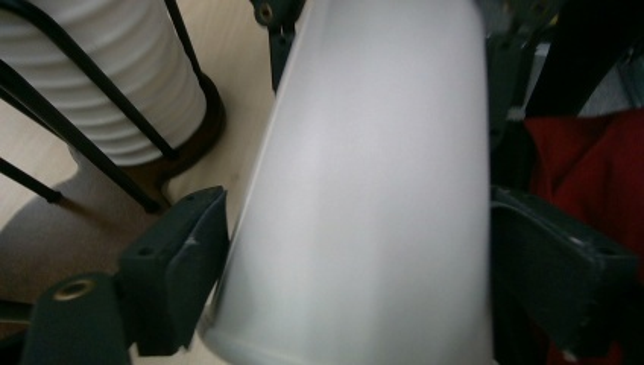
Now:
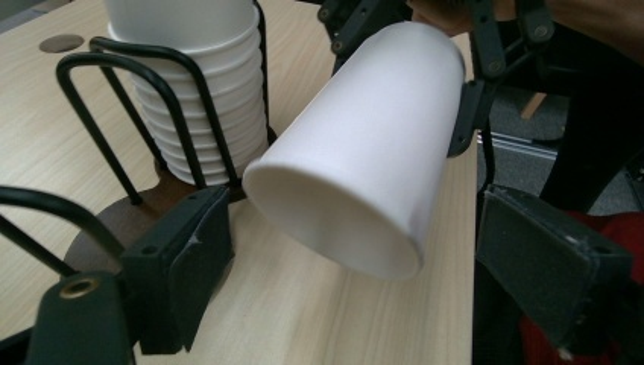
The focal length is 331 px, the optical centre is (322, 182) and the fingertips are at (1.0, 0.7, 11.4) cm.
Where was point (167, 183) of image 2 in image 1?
[89, 169]
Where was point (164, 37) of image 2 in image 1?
out of view
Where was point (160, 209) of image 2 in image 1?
[85, 202]
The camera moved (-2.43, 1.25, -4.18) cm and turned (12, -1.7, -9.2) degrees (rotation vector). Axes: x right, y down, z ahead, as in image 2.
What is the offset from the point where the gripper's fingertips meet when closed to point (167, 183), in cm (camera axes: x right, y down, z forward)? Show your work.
Match in image 1: (89, 169)
Lens distortion: small
With the camera's turn undone = (89, 169) rotated by (-12, 1.7, 9.2) degrees = (102, 202)
Disparity in x = 102 − 167 = -65 px
Pixels from centre = 102 − 322 = -220 px
Depth = (focal length × move right − pixels from centre × move ahead) ÷ disparity = (331 × (-2.43) − (-220) × (-4.18)) ÷ (-65) = (-804.33 − 919.6) ÷ (-65) = -1723.93 ÷ (-65) = 26.5 cm
Right of the camera = (x − centre x) × depth ÷ focal length = (167 − 322) × 26.5 ÷ 331 = -12.4 cm
Down from the camera = (y − centre y) × depth ÷ focal length = (183 − 182) × 26.5 ÷ 331 = 0.1 cm
Offset = (right, down, depth) − fingertips = (-12.4, 0.1, 26.5) − (1.0, 0.7, 11.4) = (-13.4, -0.6, 15.1) cm
Between the fingers? no
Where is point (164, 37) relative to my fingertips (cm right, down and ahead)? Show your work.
Match in image 1: out of view, so can't triangulate
Depth by eye ≈ 17.5 cm
Right of the camera = (x − centre x) × depth ÷ focal length = (164 − 322) × 17.5 ÷ 331 = -8.4 cm
Down from the camera = (y − centre y) × depth ÷ focal length = (37 − 182) × 17.5 ÷ 331 = -7.7 cm
Offset = (right, down, depth) − fingertips = (-8.4, -7.7, 17.5) − (1.0, 0.7, 11.4) = (-9.4, -8.4, 6.1) cm
Between the fingers? no
